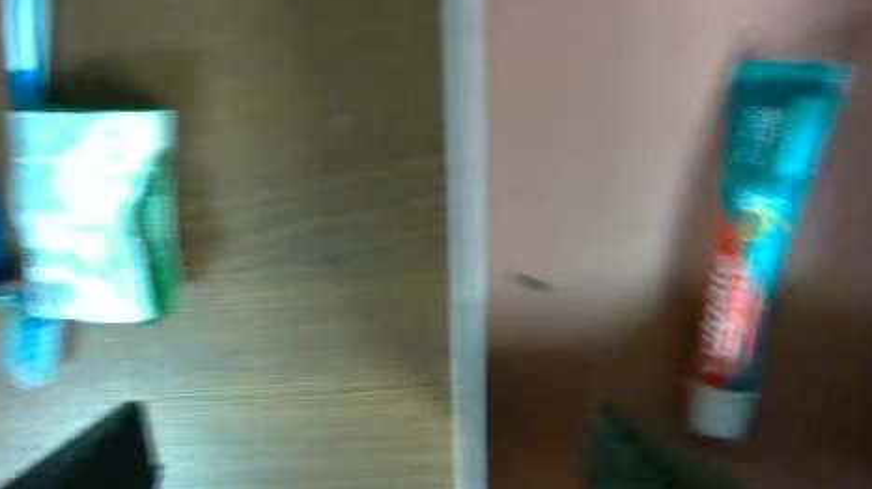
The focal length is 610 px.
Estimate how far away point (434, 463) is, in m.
0.278
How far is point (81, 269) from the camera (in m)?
0.236
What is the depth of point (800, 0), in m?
0.213
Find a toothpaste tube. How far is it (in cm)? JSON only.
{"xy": [787, 94], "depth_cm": 21.4}
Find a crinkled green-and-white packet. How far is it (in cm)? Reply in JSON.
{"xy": [94, 168], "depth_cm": 22.8}
